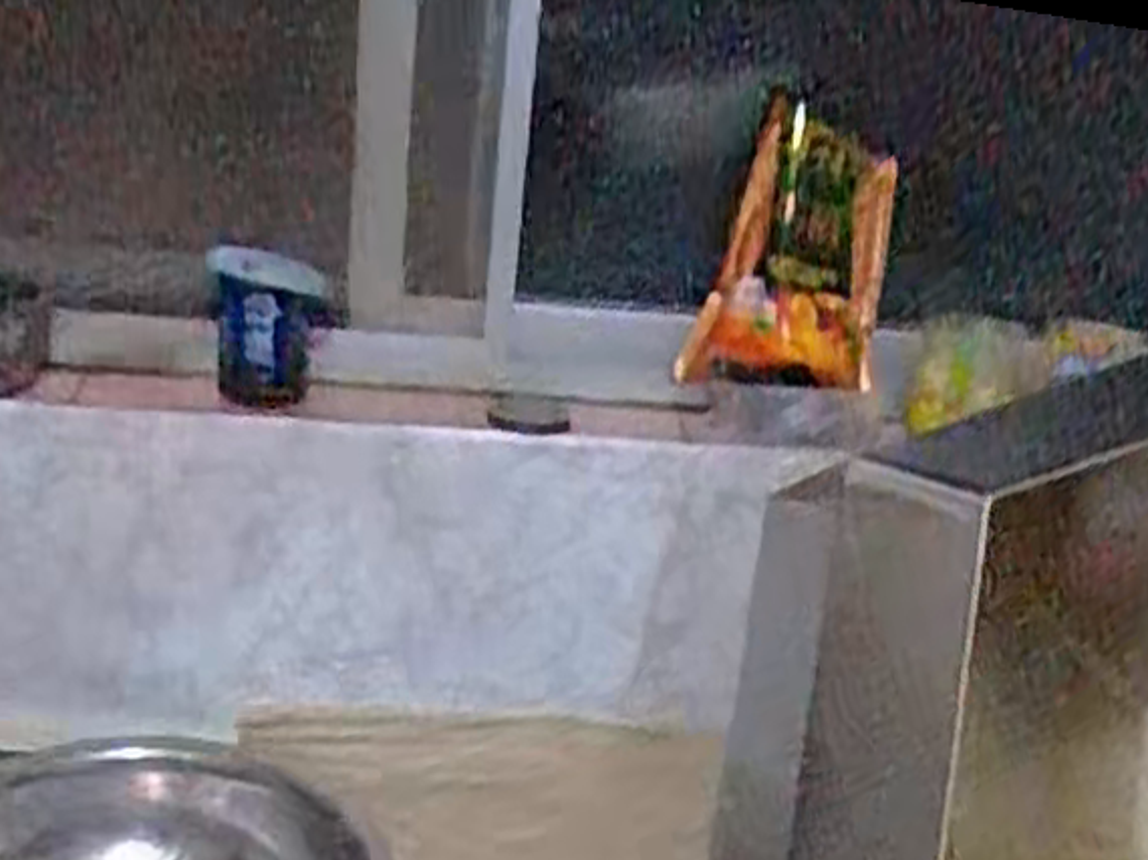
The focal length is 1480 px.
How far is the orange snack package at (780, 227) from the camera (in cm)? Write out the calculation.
Edges: (802, 97), (765, 379)
True span ≈ 27.1 cm
Span in pixels = √((802 - 765)² + (379 - 97)²) = 284 px
Depth = focal length · true span / span in pixels = 1480 · 27.1 / 284 = 141.2 cm
